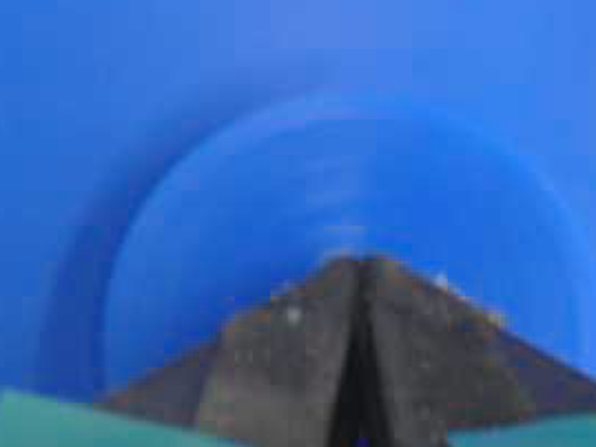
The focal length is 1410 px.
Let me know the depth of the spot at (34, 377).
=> 6 inches.
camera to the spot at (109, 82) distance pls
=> 6 inches.
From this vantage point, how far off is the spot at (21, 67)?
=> 6 inches.
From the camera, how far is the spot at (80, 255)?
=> 6 inches.
